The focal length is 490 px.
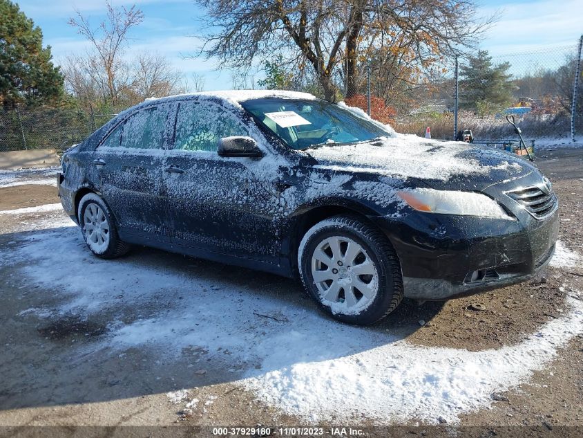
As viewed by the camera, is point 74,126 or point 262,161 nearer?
point 262,161

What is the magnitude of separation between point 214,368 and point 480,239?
1.76 m

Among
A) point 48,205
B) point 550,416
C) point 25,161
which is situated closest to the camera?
point 550,416

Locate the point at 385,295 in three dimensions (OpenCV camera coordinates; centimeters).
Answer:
(60, 48, 314)

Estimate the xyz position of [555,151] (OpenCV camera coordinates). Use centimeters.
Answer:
(732, -188, 1365)

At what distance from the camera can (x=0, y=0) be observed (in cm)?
1938

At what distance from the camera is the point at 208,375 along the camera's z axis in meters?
2.86

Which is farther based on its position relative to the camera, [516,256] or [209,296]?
[209,296]

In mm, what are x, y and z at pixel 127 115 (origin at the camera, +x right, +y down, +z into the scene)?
(-1678, -1053, 5044)

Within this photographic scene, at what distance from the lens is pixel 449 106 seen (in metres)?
17.9

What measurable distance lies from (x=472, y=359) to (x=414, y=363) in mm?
336

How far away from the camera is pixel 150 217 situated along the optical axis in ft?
15.0

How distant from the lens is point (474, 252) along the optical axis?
2945mm

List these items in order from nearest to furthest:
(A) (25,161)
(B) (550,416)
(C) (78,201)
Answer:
1. (B) (550,416)
2. (C) (78,201)
3. (A) (25,161)

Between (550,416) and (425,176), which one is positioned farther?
(425,176)

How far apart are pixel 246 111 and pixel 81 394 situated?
2.37 meters

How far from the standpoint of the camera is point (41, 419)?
2526 millimetres

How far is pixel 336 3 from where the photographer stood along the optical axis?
13.9m

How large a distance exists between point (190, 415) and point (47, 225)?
553cm

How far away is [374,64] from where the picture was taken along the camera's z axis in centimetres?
1576

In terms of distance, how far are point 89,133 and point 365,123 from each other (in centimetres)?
1710

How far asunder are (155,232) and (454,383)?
9.79 ft

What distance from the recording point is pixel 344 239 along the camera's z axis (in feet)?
10.7
